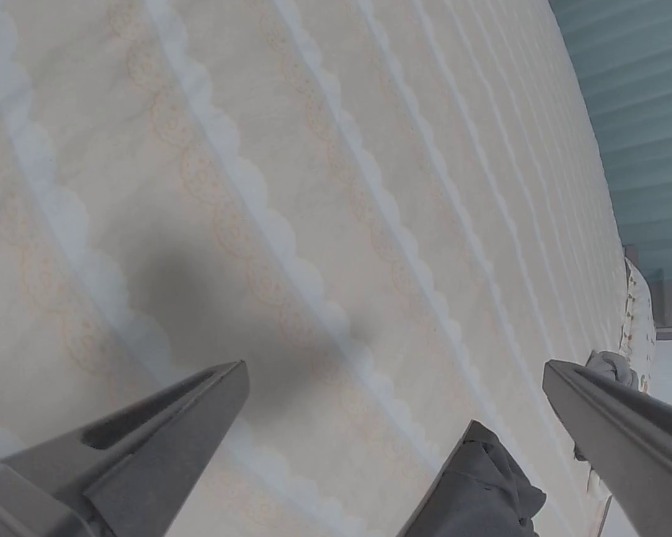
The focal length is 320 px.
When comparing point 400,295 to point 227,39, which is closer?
point 227,39

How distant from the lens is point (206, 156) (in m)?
0.14

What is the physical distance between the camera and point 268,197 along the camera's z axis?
15.8cm

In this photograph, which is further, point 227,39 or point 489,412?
point 489,412

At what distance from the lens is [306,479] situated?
0.547 ft

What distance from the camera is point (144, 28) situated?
0.378 ft

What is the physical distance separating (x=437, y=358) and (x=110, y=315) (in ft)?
0.68

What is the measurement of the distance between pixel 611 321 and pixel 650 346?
0.47 m

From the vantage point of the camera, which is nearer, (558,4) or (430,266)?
(430,266)

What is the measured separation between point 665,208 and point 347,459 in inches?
70.24

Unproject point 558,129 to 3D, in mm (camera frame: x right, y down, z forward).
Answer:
(432, -264, 496)

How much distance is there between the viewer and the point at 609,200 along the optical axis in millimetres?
918

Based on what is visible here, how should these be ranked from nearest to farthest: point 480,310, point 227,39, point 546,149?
point 227,39 → point 480,310 → point 546,149

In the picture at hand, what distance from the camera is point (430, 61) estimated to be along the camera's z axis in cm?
24.1

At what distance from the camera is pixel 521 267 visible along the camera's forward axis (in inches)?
13.06

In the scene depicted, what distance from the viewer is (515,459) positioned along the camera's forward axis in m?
0.32

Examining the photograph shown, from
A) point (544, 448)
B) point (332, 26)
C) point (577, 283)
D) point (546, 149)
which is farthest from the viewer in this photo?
point (577, 283)

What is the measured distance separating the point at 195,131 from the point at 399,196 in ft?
0.44

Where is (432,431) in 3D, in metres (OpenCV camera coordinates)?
(0.069, 0.127, 0.231)

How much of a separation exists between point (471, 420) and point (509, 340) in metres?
0.10

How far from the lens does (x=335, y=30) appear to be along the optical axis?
0.18 meters

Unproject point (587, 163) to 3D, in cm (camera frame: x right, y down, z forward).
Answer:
(68.1, -26.9, 67.9)

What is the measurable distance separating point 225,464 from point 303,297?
90 mm
